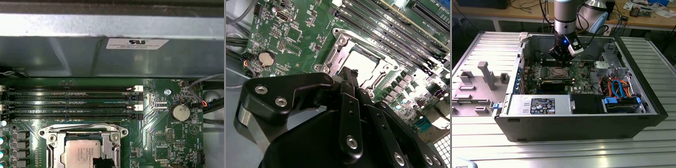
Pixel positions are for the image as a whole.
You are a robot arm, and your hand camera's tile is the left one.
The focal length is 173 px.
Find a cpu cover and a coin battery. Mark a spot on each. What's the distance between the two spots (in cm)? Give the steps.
Cpu cover: pixel (84, 133), depth ~ 19.5 cm
Coin battery: pixel (179, 112), depth ~ 19.8 cm
Gap in the image plane ~ 11.2 cm
Depth gap = 19.8 - 19.5 = 0.3 cm
Straight-line distance = sqrt(gap in the image plane**2 + depth gap**2) = sqrt(11.2**2 + 0.3**2) = 11.2 cm
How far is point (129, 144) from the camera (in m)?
0.201
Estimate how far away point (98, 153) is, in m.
0.191
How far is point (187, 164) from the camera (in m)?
0.204
